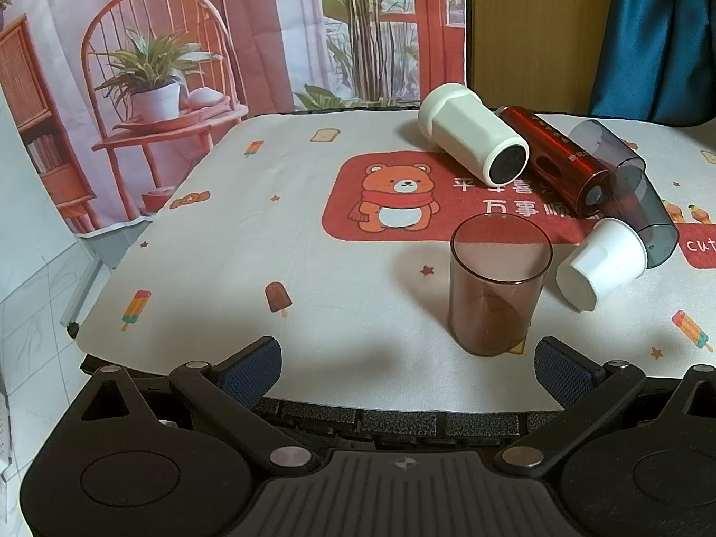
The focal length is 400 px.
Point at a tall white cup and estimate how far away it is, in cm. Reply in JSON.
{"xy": [474, 140], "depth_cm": 42.8}
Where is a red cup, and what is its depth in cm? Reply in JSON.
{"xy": [558, 167], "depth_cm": 41.3}
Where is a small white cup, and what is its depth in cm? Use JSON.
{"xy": [603, 264], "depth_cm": 29.2}
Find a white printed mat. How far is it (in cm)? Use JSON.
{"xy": [255, 227], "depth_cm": 42.3}
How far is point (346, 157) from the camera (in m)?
0.525
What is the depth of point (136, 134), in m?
0.779
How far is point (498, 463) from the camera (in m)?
0.058
